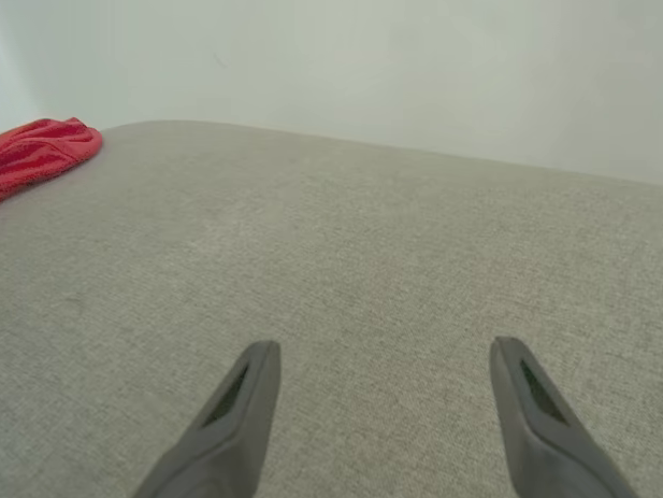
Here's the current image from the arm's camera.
- the spot at pixel 196,166 range from camera: 40.0cm.
- further back: the spot at pixel 141,86 or the spot at pixel 183,4: The spot at pixel 141,86.
- the spot at pixel 53,456 camera depth: 18.2cm.
- depth to the spot at pixel 531,331: 18.6cm.
- Distance (the spot at pixel 183,4, the spot at pixel 531,331): 69.0cm.
- lens-to-spot at pixel 530,46 distance: 48.2cm.
- the spot at pixel 633,319 depth: 18.2cm.
